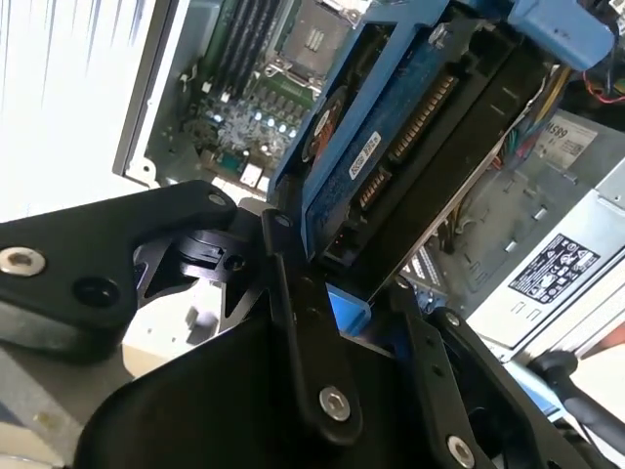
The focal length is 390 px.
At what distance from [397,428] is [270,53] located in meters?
0.388

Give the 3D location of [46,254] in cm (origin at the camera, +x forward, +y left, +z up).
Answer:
(6.8, 4.7, -0.4)

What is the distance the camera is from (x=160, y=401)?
61 mm

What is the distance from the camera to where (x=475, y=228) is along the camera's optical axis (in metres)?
0.421

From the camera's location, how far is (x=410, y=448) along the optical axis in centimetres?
7.2

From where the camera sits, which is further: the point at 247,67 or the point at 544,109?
the point at 247,67

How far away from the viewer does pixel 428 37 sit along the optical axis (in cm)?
10.9

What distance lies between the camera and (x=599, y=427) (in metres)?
0.574

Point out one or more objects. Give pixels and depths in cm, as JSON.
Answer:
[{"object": "blue board", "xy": [391, 147], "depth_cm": 10.3}]

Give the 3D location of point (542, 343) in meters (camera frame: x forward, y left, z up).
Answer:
(0.616, -0.372, -0.178)

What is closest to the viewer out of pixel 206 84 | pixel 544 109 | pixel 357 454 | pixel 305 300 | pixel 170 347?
pixel 357 454

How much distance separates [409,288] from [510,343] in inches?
12.80

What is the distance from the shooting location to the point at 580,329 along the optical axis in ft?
1.999

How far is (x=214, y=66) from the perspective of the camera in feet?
1.306

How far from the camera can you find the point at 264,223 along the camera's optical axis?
11.7 cm

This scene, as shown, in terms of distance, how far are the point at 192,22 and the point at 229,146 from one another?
0.146m

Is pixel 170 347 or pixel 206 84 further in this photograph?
pixel 170 347

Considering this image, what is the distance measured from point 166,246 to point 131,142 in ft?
0.765
